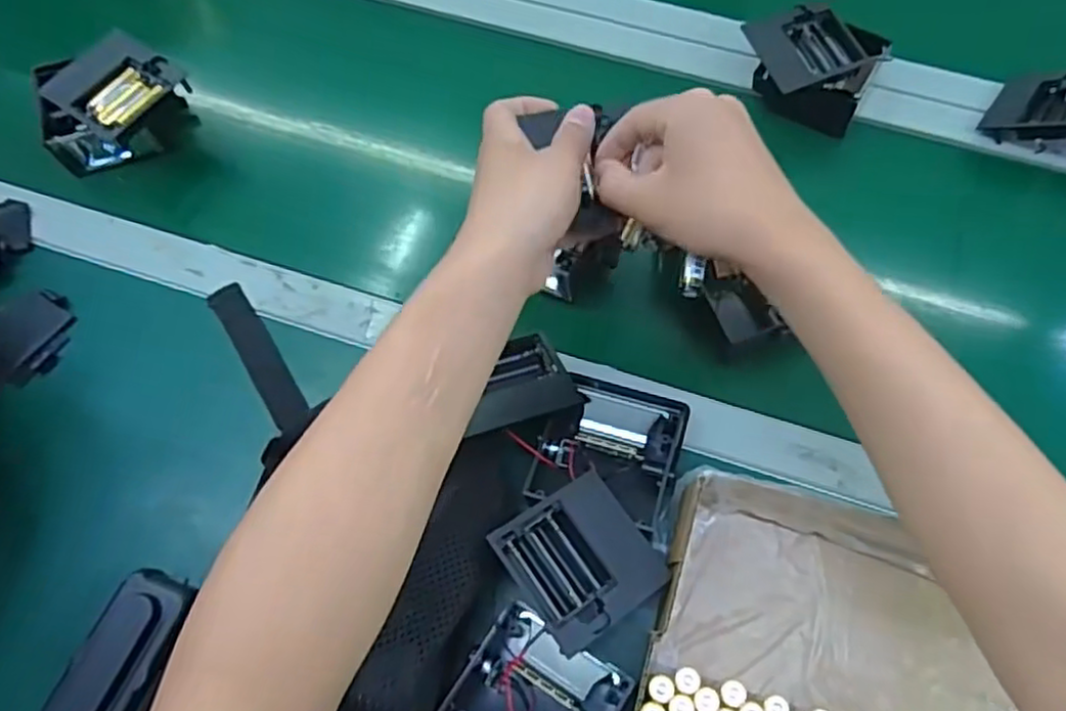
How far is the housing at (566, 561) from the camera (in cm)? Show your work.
Opposite edges: (537, 501), (625, 618)
Physical size ≈ 8.5 cm
Size in the image = √((625 - 537)² + (618 - 501)²) = 146 px
Focal length ≈ 700 px
Depth = focal length × physical size / size in the image = 700 × 8.5 / 146 = 40.8 cm
